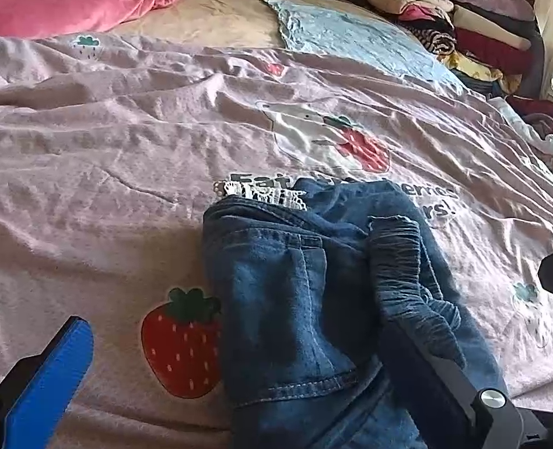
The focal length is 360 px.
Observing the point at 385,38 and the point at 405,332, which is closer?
the point at 405,332

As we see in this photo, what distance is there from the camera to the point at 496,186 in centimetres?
40.4

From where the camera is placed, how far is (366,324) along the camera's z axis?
0.184 meters

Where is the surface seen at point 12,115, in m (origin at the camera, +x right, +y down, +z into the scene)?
(-0.283, -0.121, 0.300)

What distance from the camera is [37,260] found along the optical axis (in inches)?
8.14

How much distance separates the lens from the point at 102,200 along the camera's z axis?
25.7 centimetres

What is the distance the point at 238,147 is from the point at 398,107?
0.321 meters

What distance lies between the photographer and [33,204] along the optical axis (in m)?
0.236

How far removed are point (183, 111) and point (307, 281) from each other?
26.0 centimetres

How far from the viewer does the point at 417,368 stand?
87mm

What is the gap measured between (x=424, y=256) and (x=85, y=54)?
495mm

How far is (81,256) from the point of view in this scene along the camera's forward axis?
21.9 centimetres

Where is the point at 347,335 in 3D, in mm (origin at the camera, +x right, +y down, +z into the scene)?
(38, 58, 180)

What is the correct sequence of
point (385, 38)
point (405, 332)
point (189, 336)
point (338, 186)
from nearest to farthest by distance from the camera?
point (405, 332), point (189, 336), point (338, 186), point (385, 38)

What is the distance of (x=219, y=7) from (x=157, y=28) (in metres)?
0.357

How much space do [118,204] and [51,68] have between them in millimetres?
292

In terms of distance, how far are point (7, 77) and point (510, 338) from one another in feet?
2.011

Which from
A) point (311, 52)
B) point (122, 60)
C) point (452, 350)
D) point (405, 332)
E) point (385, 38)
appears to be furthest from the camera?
point (385, 38)

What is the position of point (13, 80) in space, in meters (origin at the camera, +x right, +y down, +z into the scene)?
(-0.330, -0.187, 0.339)

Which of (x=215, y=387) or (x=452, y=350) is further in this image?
(x=215, y=387)

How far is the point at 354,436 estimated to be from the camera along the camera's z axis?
0.131 meters

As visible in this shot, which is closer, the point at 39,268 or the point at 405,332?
the point at 405,332

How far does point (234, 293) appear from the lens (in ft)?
0.583
